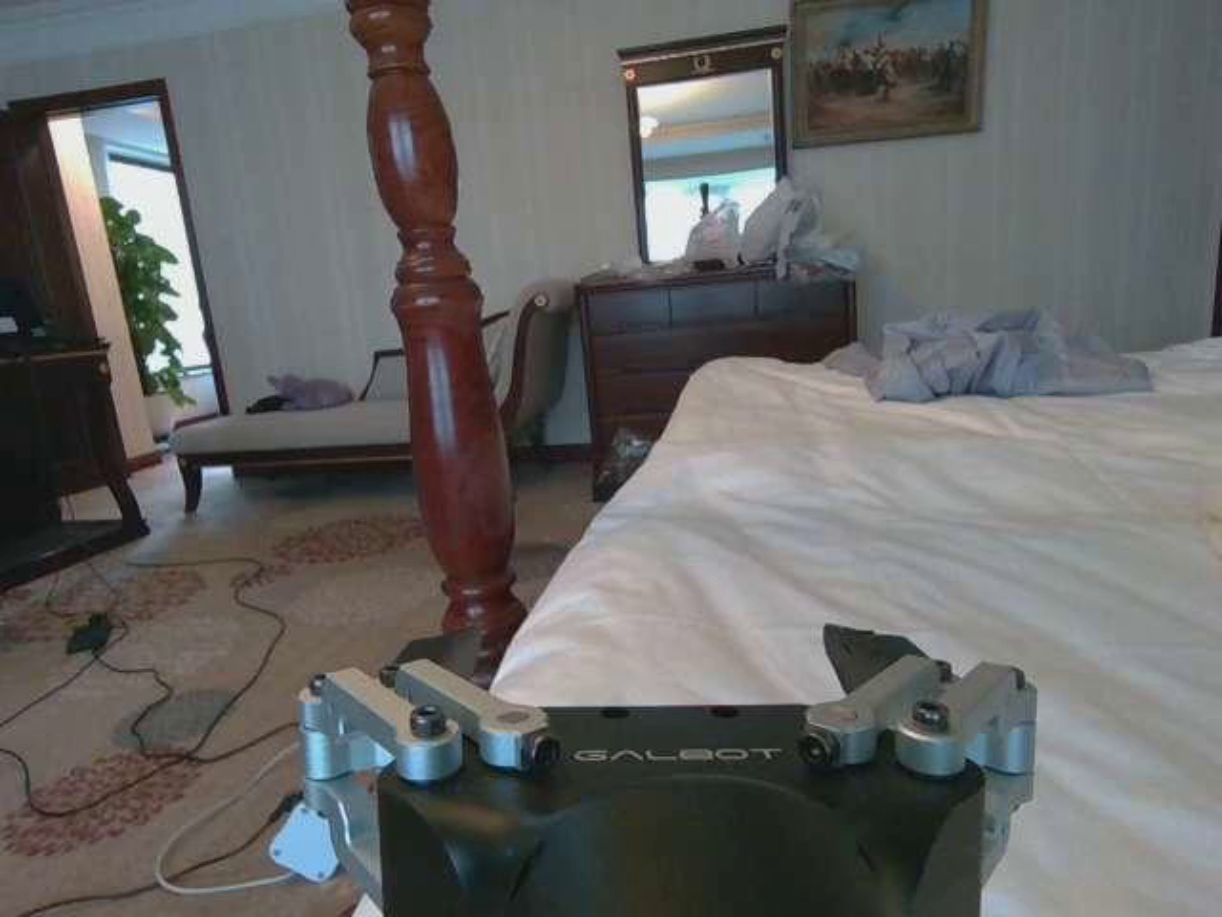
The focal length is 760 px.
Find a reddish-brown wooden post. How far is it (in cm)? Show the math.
Location: (461, 463)
Edge pixels: (403, 342), (479, 331)
Apparent span = √((479 - 403)² + (342 - 331)²) = 77 px
Physical span ≈ 7.3 cm
Depth = focal length · physical span / apparent span = 760 · 7.3 / 77 = 72.1 cm
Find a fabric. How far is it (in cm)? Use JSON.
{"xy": [1033, 533], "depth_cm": 52.3}
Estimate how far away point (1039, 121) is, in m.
3.181
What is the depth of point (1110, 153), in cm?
316.4
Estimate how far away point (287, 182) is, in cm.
377.1
